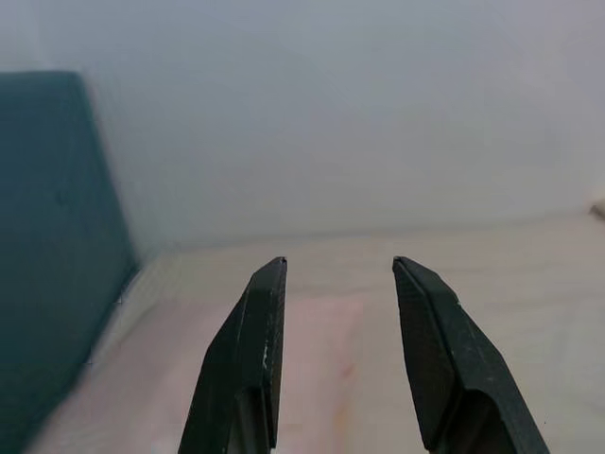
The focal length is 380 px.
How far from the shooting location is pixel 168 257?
37.20 inches

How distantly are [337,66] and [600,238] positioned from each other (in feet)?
2.481

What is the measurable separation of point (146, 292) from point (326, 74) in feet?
2.028

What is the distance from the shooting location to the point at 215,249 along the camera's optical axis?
0.964m

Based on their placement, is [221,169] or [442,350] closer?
[442,350]

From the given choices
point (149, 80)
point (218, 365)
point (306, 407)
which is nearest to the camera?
point (218, 365)

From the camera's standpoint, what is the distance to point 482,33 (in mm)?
833

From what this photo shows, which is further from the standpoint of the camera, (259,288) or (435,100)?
(435,100)

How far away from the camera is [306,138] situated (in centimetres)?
88.5

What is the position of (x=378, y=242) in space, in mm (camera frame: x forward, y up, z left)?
(953, -54, -190)

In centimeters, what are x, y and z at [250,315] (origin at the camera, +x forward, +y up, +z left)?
(8.1, -2.0, 1.1)

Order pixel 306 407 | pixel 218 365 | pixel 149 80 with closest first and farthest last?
pixel 218 365 → pixel 306 407 → pixel 149 80

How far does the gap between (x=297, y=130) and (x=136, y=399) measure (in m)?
0.638

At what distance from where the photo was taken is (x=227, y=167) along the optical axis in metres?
0.895

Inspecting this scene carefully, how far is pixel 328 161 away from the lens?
2.978ft

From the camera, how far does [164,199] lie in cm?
91.1

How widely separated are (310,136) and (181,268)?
1.412 ft

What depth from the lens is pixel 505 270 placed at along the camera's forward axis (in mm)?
830

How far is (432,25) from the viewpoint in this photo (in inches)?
32.30

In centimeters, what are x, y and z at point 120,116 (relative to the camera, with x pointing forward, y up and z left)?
(84.2, 22.9, 40.2)

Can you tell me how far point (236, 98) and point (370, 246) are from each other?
1.524 ft

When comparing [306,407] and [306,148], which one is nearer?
[306,407]

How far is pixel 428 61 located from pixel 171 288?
2.481ft
